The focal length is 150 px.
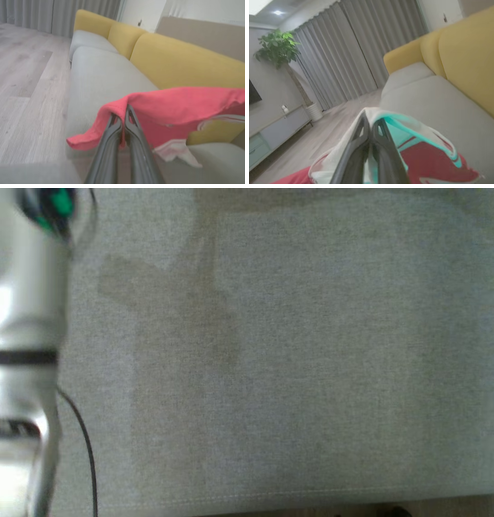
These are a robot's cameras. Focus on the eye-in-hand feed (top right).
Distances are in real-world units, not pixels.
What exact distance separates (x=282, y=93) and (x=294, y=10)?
6.029ft

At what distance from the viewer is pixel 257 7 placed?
110.12 inches

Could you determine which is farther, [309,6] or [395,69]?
[309,6]

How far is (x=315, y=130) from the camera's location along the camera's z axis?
2796 millimetres

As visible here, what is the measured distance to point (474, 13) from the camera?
1187 millimetres

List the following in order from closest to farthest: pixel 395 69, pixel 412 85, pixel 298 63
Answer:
pixel 412 85, pixel 395 69, pixel 298 63

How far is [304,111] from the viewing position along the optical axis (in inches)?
118.89

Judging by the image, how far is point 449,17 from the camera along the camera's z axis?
68.68 inches

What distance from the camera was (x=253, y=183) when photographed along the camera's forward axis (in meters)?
1.72

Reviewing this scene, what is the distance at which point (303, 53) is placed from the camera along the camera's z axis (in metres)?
3.73

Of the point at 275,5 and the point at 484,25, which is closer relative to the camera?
the point at 484,25

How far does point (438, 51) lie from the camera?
4.368 ft

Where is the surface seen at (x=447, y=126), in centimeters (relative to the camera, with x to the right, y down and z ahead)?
(28.4, 12.9, 56.8)

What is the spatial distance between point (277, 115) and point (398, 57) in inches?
96.92

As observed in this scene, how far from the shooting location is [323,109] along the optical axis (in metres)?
4.09

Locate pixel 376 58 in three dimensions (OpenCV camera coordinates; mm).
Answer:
(101, -750, 3566)

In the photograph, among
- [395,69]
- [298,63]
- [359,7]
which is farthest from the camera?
[298,63]

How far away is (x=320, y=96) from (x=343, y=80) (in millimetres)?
791

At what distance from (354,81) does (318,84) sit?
36.57 inches

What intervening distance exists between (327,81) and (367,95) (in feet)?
3.67

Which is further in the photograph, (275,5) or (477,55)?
(275,5)

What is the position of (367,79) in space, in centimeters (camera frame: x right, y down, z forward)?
(-9.5, -29.2, 372.9)

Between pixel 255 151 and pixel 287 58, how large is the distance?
1.88 meters
